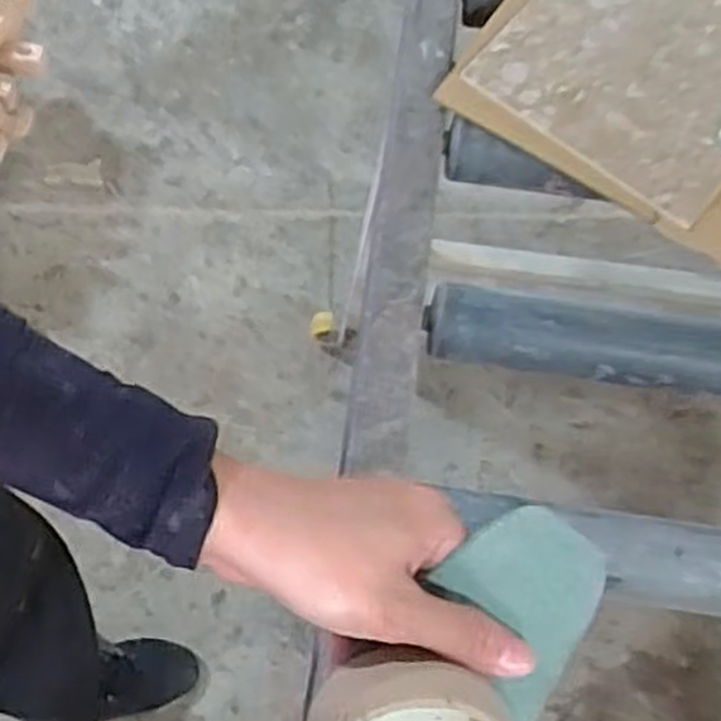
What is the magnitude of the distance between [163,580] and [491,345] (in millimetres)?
774

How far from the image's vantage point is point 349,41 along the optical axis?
4.841 feet

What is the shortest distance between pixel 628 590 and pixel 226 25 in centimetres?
122.0

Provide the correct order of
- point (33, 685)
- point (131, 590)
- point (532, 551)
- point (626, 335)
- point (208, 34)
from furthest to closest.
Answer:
1. point (208, 34)
2. point (131, 590)
3. point (33, 685)
4. point (626, 335)
5. point (532, 551)

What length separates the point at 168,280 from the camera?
134.6cm

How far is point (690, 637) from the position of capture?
122.5 cm

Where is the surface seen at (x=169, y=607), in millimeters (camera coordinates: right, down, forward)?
(-263, 340, 1217)

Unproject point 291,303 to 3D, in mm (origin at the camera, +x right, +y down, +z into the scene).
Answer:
(-106, -86, 1342)

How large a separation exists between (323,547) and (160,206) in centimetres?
115.7

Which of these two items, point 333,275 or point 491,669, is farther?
point 333,275

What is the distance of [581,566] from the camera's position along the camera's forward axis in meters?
0.36

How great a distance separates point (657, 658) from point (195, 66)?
113.1cm

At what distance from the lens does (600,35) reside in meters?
0.68

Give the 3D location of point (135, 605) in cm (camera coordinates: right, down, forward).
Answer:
(-31.2, 33.9, 122.1)

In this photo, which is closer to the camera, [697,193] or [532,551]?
[532,551]

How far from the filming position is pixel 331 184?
1413 millimetres

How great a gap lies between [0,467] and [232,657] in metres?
0.95

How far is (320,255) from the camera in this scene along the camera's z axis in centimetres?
137.2

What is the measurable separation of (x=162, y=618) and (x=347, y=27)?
3.213ft

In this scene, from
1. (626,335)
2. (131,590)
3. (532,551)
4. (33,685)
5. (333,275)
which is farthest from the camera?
(333,275)

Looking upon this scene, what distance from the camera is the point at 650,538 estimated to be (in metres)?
0.59

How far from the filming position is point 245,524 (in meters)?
0.32
